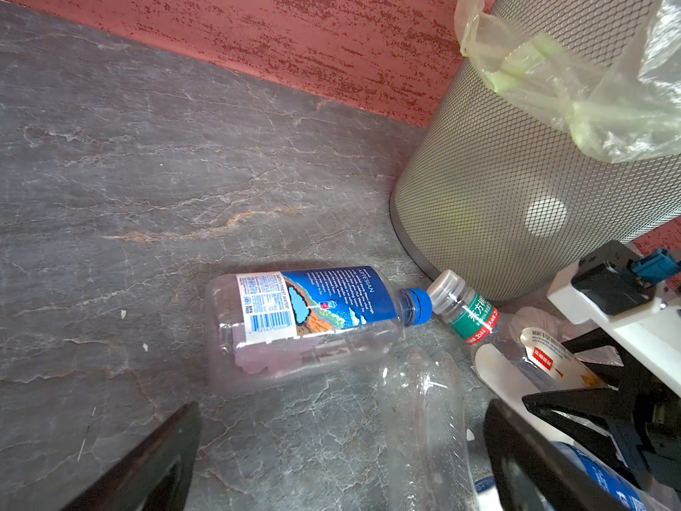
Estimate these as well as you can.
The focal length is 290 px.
[INFO] the point at (265, 394) depth value: 21.0 centimeters
[INFO] nearer of the point at (528, 146) and the point at (511, 380): the point at (528, 146)
[INFO] the point at (498, 59) to the point at (265, 394) dist: 27.3 centimeters
[INFO] range to the point at (498, 59): 19.4 centimeters
[INFO] Euclidean the point at (213, 398)–the point at (528, 146): 29.1 centimeters
[INFO] the point at (134, 421) observed depth: 17.7 centimeters
